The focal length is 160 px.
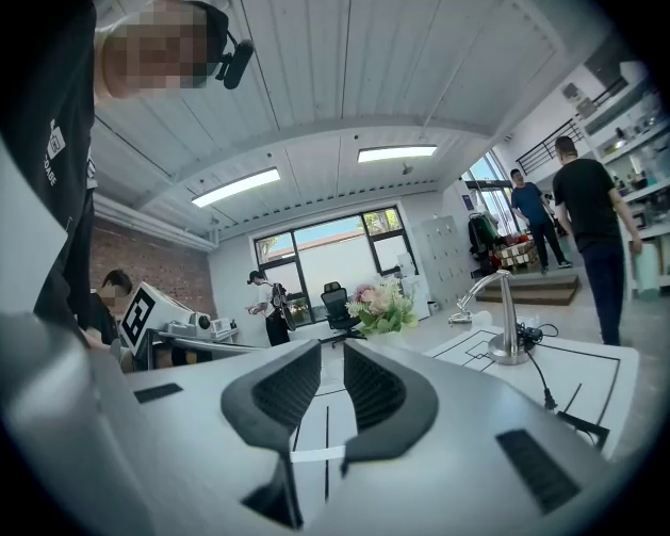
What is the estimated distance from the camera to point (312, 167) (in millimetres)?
2219

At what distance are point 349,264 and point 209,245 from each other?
10.029 feet

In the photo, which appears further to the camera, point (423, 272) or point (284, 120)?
point (423, 272)

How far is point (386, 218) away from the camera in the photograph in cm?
368.8

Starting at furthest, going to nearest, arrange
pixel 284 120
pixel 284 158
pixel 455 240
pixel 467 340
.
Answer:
pixel 455 240 > pixel 284 158 > pixel 284 120 > pixel 467 340

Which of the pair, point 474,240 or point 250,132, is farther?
point 474,240

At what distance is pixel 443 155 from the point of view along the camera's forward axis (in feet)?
7.856

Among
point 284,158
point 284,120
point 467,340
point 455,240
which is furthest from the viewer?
point 455,240

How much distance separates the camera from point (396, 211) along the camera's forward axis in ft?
12.167

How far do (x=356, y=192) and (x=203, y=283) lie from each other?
387.0 centimetres

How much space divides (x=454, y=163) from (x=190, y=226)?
564.2 cm

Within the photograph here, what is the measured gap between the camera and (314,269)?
3514 millimetres

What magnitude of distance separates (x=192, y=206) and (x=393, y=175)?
3767 millimetres

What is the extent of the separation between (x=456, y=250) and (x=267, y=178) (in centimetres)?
361.3

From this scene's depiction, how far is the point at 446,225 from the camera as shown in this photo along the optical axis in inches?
115.59

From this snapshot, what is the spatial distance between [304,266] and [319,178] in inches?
72.61

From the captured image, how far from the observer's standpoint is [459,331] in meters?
1.822

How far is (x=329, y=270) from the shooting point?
3526 millimetres

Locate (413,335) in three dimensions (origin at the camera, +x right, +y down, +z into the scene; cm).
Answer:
(124.8, 107.1, 231.3)

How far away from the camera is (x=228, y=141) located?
1.293m

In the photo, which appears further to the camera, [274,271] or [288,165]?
[274,271]

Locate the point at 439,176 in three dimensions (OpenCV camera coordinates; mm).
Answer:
(2584, -2250, 3238)

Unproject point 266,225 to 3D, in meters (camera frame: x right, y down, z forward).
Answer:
(-1.471, -0.915, 3.252)
